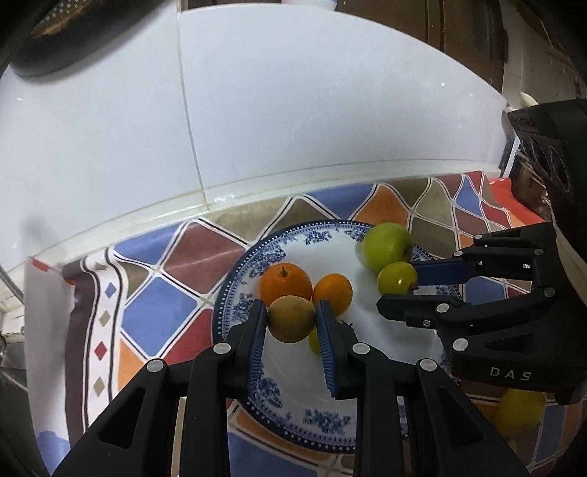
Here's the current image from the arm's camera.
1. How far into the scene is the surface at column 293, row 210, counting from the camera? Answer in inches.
Around 9.1 inches
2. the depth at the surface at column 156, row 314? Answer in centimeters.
Around 17.5 centimeters
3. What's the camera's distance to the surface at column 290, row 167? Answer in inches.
Around 9.2 inches
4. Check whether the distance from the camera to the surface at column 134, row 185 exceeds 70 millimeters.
Yes
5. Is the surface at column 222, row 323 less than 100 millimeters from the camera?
No
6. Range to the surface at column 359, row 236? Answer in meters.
Around 0.232 meters
